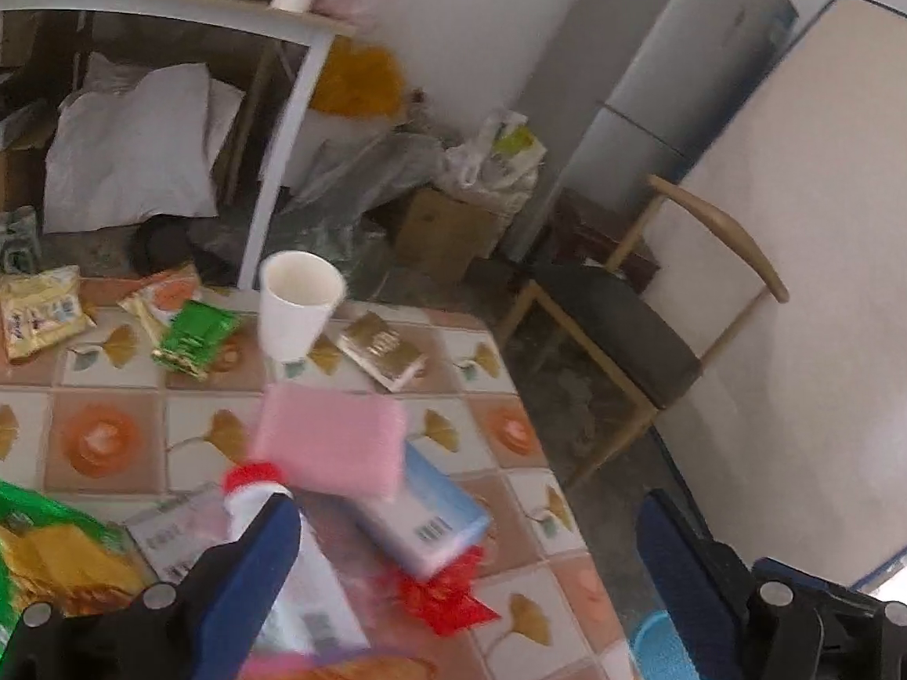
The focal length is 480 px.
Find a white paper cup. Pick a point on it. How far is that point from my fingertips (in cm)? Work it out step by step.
Where the fingertips would meet: at (469, 497), depth ≈ 13.1 cm
White paper cup: at (303, 285), depth ≈ 40.6 cm
Ahead = object depth − fingertip depth = 40.6 − 13.1 = 27.5 cm
Right of the fingertips ≈ -14.8 cm
Down from the fingertips ≈ -11.1 cm
Total distance = √(ahead² + right² + down²) = √(27.5² + (-14.8)² + (-11.1)²) = 33.1 cm
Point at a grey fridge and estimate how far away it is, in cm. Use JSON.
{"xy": [677, 23], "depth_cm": 123.0}
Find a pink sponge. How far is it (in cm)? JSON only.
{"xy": [342, 444], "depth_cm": 31.7}
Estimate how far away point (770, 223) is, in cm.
127.4
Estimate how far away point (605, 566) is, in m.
1.055
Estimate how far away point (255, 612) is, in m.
0.081
